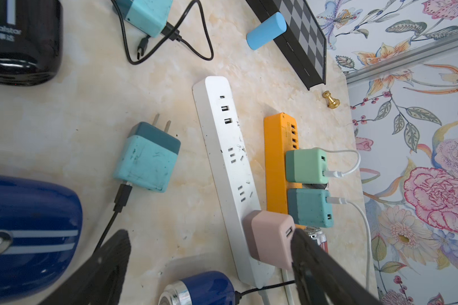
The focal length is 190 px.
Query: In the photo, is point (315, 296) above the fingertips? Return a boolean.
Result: False.
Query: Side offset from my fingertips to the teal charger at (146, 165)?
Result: Left 2.0 inches.
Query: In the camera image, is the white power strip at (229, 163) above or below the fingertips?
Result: Above.
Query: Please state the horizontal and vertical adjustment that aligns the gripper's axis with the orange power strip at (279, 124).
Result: Right 4.0 inches, down 1.3 inches.
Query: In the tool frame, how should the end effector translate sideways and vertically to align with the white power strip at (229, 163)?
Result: Right 0.8 inches, down 1.4 inches.
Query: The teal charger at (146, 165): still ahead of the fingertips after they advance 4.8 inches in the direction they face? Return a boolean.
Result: False
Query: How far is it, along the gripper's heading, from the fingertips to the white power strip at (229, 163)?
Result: Roughly 4.3 inches.
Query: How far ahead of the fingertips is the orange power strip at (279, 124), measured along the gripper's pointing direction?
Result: Roughly 7.9 inches.
